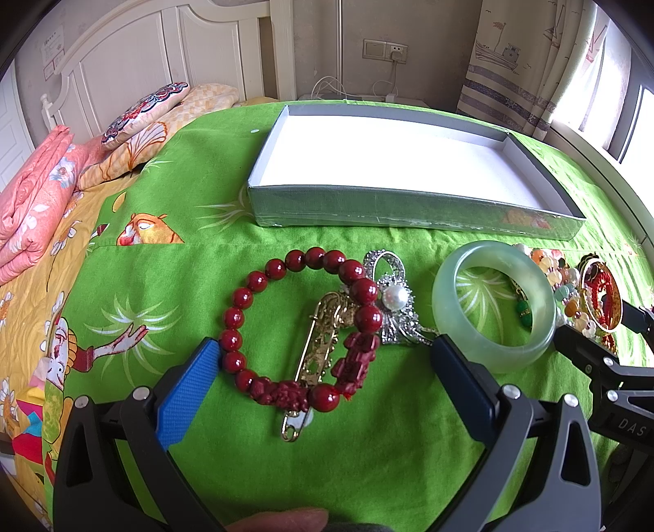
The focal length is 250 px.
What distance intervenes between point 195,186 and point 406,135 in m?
0.226

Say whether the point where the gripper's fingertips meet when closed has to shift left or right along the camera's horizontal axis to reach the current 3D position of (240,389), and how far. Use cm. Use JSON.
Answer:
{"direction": "left", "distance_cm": 3.6}

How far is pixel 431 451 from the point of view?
82 mm

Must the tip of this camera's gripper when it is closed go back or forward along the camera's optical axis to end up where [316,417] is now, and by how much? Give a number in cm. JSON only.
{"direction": "back", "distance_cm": 3.6}

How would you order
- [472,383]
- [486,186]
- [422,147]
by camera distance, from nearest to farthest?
[472,383] → [486,186] → [422,147]

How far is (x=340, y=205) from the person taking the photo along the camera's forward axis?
0.472 ft

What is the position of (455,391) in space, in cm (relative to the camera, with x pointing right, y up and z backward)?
(5.1, -4.8, -8.1)

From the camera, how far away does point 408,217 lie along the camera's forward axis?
0.491ft

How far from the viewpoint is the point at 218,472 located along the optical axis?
0.250 ft

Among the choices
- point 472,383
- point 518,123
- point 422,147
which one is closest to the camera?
point 472,383

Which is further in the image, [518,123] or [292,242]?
[518,123]

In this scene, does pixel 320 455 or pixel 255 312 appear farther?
pixel 255 312

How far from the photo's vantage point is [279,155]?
208mm

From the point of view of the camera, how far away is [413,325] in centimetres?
11.1

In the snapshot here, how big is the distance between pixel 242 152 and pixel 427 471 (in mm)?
285

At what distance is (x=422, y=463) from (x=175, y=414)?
0.330 feet

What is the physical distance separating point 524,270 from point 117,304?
0.257m

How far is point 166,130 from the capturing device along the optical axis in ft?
1.723

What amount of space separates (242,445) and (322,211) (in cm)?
13.2

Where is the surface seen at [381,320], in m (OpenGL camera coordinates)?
(0.022, -0.020, -0.095)

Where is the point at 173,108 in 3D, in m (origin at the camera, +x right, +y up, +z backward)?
(-0.509, 0.540, -0.598)

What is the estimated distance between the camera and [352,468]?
0.080 m

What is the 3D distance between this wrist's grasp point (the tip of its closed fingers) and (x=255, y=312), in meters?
0.038

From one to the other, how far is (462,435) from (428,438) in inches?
0.69

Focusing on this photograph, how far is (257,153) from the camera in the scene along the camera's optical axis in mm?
222

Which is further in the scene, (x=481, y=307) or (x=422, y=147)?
(x=422, y=147)

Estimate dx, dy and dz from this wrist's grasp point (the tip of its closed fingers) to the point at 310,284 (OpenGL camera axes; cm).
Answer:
(-0.8, 2.7, -0.4)
